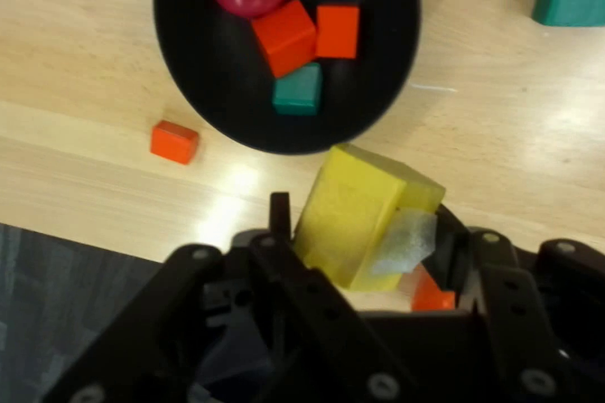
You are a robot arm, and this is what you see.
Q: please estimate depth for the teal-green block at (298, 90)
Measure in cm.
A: 31.1 centimeters.
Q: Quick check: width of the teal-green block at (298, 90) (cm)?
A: 3.6 centimeters.
